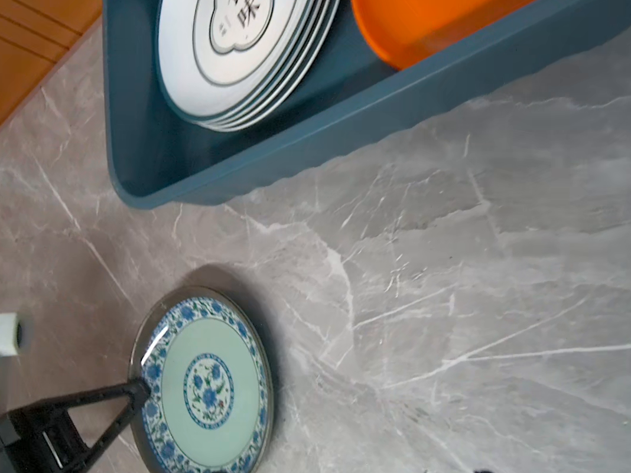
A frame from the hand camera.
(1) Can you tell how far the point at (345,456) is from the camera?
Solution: 243 mm
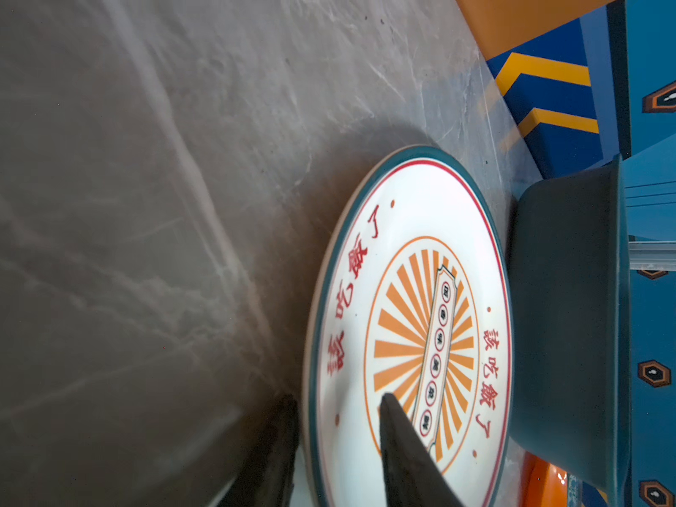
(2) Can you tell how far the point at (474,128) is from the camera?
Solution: 210 mm
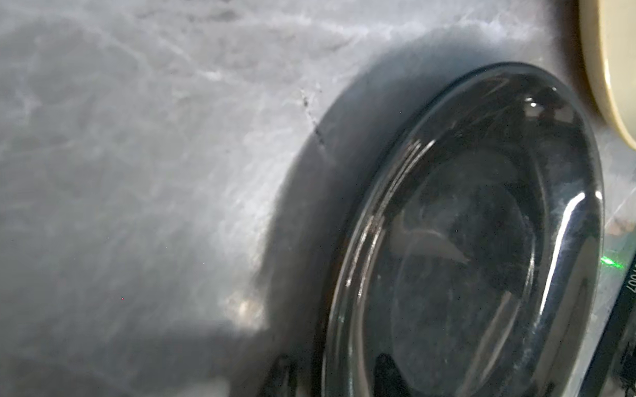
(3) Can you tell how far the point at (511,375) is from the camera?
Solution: 142 mm
